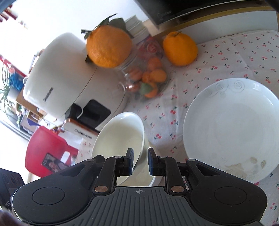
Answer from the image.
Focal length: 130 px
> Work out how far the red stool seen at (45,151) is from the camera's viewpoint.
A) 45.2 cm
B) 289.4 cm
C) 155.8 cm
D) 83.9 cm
A) 45.2 cm
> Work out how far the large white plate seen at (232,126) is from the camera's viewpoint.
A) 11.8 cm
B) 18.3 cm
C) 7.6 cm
B) 18.3 cm
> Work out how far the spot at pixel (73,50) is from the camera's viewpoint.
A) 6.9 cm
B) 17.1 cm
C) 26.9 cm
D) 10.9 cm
C) 26.9 cm
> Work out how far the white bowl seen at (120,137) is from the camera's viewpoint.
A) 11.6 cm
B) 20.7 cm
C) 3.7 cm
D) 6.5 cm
B) 20.7 cm
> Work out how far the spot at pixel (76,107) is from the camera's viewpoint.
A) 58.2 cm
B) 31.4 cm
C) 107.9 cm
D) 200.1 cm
B) 31.4 cm
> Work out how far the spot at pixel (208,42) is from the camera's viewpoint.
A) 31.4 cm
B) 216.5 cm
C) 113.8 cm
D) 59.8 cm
A) 31.4 cm
